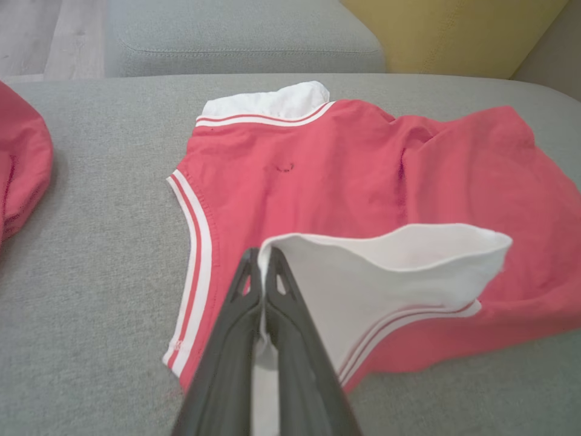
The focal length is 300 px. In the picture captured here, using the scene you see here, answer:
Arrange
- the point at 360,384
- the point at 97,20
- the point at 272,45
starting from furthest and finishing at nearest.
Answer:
1. the point at 97,20
2. the point at 272,45
3. the point at 360,384

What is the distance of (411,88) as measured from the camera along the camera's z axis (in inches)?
17.29

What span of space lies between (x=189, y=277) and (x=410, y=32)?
0.714 m

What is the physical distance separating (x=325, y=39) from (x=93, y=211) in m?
0.558

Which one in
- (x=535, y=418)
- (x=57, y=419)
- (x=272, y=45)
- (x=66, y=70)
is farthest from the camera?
(x=66, y=70)

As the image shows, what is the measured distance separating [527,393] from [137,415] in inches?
10.24

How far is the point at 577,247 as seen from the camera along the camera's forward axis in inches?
10.46

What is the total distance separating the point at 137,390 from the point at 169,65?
50.1cm

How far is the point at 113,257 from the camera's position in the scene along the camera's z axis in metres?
0.192

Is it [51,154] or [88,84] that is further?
[88,84]

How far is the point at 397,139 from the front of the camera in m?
0.304

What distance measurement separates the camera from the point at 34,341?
0.153m

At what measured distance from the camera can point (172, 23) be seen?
50.3 centimetres

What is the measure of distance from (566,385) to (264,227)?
25.5cm

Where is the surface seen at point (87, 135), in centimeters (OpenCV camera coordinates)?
(-18.9, -7.7, 25.9)

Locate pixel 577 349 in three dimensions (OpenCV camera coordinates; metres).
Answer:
(0.228, 0.104, 0.239)

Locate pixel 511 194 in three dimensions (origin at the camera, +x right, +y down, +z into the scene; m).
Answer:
(0.208, -0.022, 0.294)

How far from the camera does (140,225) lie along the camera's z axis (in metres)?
0.211

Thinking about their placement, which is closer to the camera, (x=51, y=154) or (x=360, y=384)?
(x=360, y=384)

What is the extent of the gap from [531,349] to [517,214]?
118 millimetres

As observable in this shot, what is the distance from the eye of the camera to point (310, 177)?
10.16 inches

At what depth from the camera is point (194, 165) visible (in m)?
0.243
